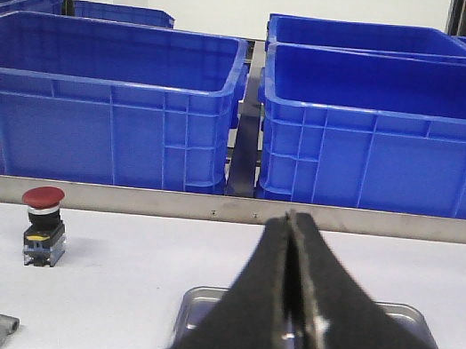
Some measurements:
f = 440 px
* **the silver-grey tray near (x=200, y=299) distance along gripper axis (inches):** 9.8
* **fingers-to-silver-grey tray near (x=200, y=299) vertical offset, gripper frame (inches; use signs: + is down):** 9.4
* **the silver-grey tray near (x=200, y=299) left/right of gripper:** left
